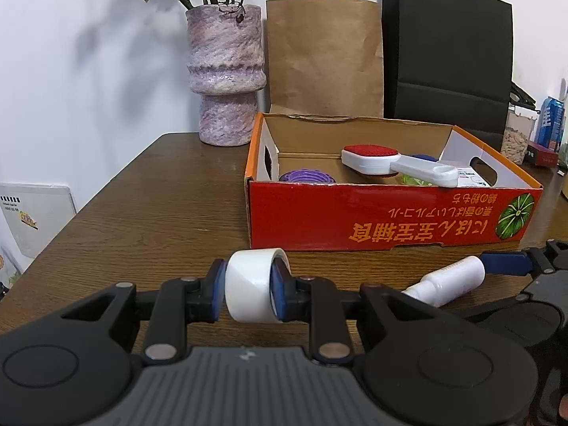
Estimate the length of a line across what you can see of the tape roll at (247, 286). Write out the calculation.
True span ≈ 3.3 cm
Edges: (256, 322), (257, 249)
Span in the image = sqrt((257 - 256)^2 + (322 - 249)^2) = 73 px
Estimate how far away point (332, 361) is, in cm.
5.6
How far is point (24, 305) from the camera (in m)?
0.193
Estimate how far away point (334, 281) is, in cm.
22.7
